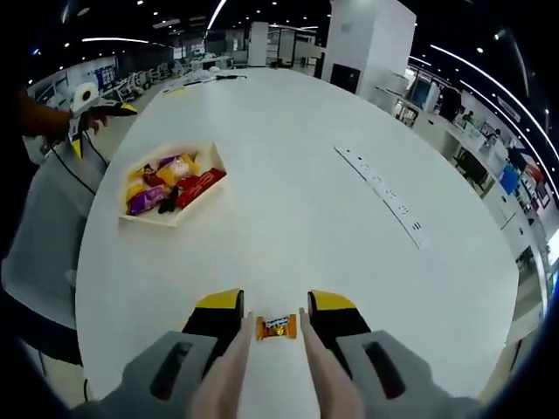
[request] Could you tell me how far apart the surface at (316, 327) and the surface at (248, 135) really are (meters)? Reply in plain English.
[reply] About 0.415 m apart.
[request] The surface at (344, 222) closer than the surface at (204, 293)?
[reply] No.
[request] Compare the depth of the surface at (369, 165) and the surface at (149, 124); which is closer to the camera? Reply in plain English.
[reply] The surface at (369, 165), by the look of it.
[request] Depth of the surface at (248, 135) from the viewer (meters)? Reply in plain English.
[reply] I'd estimate 0.404 m.
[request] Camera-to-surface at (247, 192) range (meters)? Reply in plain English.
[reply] Somewhere near 0.284 m.
